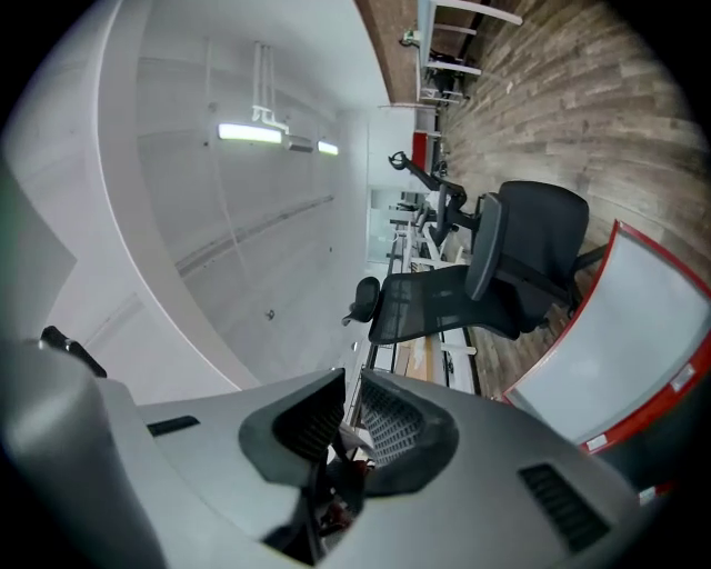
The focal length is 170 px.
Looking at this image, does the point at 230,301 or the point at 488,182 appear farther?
the point at 230,301

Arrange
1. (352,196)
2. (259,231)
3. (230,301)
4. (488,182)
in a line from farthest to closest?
(352,196) → (259,231) → (230,301) → (488,182)

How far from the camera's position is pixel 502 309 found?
1.728ft

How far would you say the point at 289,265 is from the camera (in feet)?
12.711

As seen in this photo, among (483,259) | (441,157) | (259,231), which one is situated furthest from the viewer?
(441,157)

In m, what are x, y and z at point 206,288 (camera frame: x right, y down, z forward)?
(-2.102, 0.006, 1.943)

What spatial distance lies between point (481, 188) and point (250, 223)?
345.5 centimetres

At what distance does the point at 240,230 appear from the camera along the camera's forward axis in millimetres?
2383

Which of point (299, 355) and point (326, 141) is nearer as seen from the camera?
point (326, 141)

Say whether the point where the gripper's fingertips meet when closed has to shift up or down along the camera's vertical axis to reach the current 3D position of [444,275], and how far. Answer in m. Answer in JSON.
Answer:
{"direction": "up", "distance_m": 0.119}

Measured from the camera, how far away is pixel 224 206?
1984mm

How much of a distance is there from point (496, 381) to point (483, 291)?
1191 mm

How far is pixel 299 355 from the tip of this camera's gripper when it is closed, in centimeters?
529.0

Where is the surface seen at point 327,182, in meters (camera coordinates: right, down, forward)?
(-0.873, -3.433, 4.938)

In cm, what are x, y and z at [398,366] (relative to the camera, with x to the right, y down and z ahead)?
(24.4, 43.1, 86.2)

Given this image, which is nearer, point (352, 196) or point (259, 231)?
point (259, 231)

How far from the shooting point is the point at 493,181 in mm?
1234

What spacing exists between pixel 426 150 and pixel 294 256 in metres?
4.484

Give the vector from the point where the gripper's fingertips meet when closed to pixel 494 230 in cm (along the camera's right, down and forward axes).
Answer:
(27.1, -16.1, 14.6)

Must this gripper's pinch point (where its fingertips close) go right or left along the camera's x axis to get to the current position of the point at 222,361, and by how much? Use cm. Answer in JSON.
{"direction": "left", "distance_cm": 111.5}

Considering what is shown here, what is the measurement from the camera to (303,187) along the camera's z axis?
385.8cm

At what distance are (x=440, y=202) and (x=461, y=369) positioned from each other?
152.0 centimetres

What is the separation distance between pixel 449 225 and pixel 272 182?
128.33 inches

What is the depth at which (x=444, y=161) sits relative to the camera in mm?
2939

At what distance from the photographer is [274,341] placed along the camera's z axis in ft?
11.928

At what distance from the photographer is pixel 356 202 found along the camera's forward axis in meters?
5.564

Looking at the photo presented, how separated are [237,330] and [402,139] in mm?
6204
